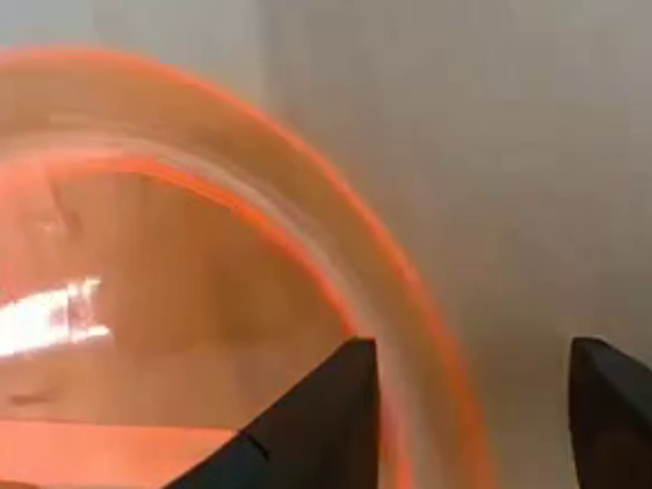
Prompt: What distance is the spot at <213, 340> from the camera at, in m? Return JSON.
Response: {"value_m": 0.137}

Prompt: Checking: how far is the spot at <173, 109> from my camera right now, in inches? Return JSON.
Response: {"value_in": 5.5}

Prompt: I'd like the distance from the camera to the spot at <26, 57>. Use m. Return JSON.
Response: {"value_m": 0.152}

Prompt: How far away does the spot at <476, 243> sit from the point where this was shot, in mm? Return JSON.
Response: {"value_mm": 120}

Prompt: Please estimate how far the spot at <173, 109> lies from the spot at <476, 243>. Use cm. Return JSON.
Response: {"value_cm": 6.1}

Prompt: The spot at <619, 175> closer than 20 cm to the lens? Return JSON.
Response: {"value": true}

